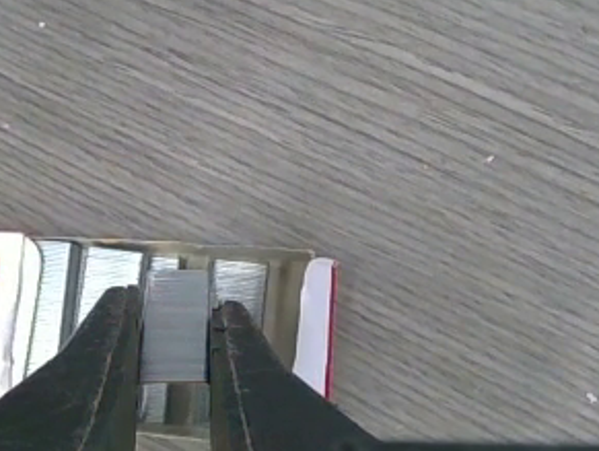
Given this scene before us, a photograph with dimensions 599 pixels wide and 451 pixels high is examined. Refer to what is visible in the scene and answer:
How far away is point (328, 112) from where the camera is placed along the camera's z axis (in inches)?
7.16

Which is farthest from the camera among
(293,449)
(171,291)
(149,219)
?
(149,219)

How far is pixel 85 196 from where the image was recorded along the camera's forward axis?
178mm

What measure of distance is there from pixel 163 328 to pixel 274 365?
4.0cm

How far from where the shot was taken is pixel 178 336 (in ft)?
0.46

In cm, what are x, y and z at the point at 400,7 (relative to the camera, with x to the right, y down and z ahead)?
(2.2, -4.9, 18.6)

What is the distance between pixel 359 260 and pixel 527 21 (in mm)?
65

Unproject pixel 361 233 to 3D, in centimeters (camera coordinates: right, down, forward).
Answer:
(1.3, 0.2, 17.8)

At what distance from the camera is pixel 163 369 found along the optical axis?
0.14 m

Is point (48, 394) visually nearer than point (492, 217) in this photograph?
Yes

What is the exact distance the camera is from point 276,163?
18.0 centimetres

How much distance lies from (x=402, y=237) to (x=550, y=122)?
0.134 ft

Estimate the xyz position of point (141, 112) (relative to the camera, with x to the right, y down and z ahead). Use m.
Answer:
(-0.036, -0.026, 0.181)

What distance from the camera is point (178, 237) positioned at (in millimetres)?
177

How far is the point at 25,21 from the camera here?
0.18 m

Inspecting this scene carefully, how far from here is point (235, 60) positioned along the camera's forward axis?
0.602ft

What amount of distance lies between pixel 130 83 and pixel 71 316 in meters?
0.06

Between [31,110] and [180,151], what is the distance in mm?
36

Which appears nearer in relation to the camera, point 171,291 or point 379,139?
point 171,291

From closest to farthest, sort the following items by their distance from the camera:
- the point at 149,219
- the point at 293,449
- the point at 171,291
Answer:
the point at 293,449 → the point at 171,291 → the point at 149,219

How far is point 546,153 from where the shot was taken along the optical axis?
18.1 centimetres

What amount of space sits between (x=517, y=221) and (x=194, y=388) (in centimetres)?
7.7

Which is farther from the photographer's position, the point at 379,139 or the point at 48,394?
the point at 379,139
